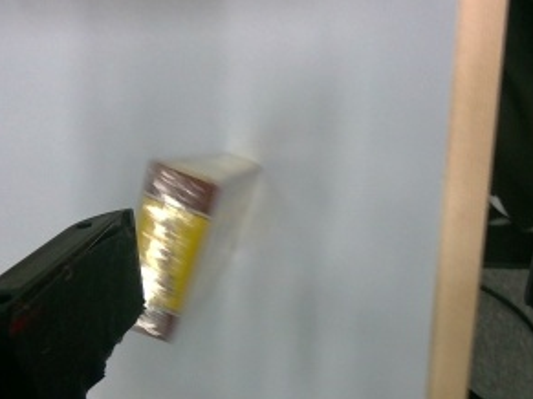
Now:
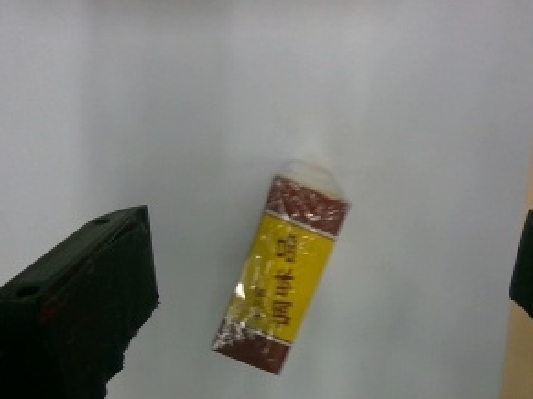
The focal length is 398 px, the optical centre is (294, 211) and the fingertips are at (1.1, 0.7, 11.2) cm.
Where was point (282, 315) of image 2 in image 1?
[170, 288]
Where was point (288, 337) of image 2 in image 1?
[174, 308]
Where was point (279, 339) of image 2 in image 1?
[168, 309]
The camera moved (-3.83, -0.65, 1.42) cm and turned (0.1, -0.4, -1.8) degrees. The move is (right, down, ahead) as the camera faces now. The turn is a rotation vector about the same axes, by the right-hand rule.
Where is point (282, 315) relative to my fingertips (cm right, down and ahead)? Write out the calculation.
In image 1: (170, 288)
Lens distortion: small
Without the rotation = (170, 288) rotated by (-0.1, 0.4, 1.8) degrees = (171, 285)
Shift in x = 171 - 282 = -111 px
Pixels from centre = 171 - 294 = -123 px
Depth = (focal length * move right - pixels from centre * move ahead) / shift = (398 * (-3.83) - (-123) * 1.42) / (-111) = (-1524.34 - (-174.66)) / (-111) = -1349.68 / (-111) = 12.2 cm
Right of the camera = (x - centre x) * depth / focal length = (282 - 294) * 12.2 / 398 = -0.4 cm
Down from the camera = (y - centre y) * depth / focal length = (315 - 211) * 12.2 / 398 = 3.2 cm
From the fingertips = (right, down, depth) - fingertips = (-0.4, 3.2, 12.2) - (1.1, 0.7, 11.2) = (-1.5, 2.5, 1.0) cm
Between the fingers? no
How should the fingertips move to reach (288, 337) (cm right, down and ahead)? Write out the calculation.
In image 1: (174, 308)
Lens distortion: small
Without the rotation = (174, 308) rotated by (-0.1, 0.4, 1.8) degrees = (174, 305)
Shift in x = 174 - 288 = -114 px
Pixels from centre = 174 - 294 = -120 px
Depth = (focal length * move right - pixels from centre * move ahead) / shift = (398 * (-3.83) - (-120) * 1.42) / (-114) = (-1524.34 - (-170.4)) / (-114) = -1353.94 / (-114) = 11.9 cm
Right of the camera = (x - centre x) * depth / focal length = (288 - 294) * 11.9 / 398 = -0.2 cm
Down from the camera = (y - centre y) * depth / focal length = (337 - 211) * 11.9 / 398 = 3.8 cm
From the fingertips = (right, down, depth) - fingertips = (-0.2, 3.8, 11.9) - (1.1, 0.7, 11.2) = (-1.3, 3.1, 0.7) cm
Between the fingers? no
